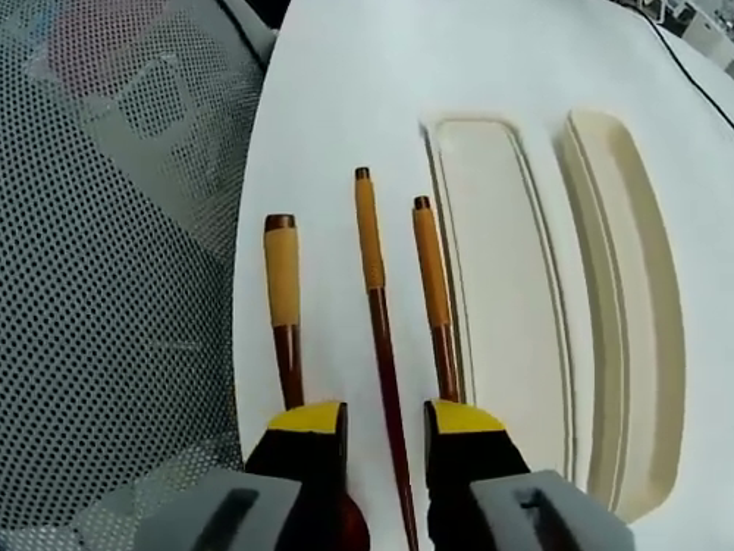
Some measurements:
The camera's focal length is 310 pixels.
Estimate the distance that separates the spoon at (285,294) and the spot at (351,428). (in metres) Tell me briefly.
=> The real-world distance between the spoon at (285,294) and the spot at (351,428) is approximately 0.066 metres.
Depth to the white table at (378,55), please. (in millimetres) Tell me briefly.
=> The z-distance from the camera to the white table at (378,55) is 186 millimetres.
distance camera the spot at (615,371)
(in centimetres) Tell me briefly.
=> Measured from the camera, the spot at (615,371) is 10.9 centimetres away.
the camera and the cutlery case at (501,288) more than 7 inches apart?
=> No
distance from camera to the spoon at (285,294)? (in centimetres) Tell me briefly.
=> The spoon at (285,294) sits 13.6 centimetres from the camera.
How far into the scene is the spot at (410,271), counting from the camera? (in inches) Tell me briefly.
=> The spot at (410,271) has a depth from the camera of 5.5 inches.
